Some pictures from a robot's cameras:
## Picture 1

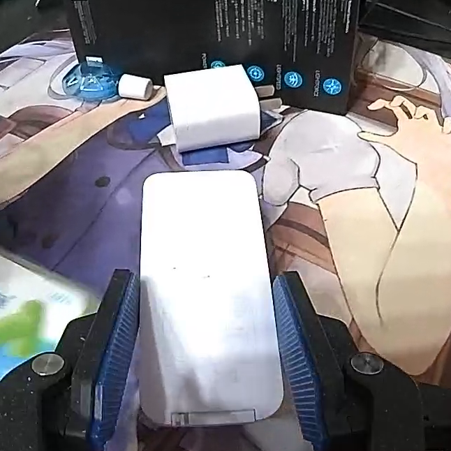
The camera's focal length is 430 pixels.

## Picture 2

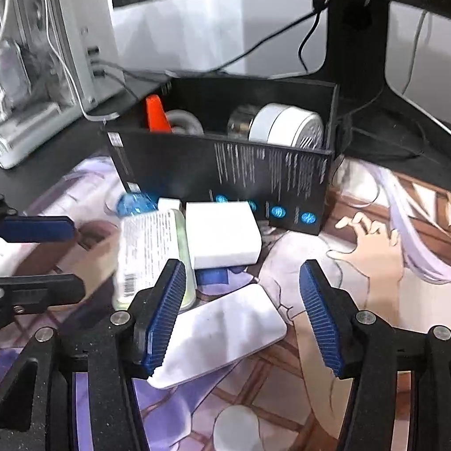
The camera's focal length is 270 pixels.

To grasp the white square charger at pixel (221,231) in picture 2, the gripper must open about 46 millimetres.
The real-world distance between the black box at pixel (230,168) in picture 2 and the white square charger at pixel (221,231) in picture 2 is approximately 42 millimetres.
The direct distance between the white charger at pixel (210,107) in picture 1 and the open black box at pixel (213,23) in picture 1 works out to 52 millimetres.
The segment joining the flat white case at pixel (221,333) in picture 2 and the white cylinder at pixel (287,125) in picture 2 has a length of 152 millimetres.
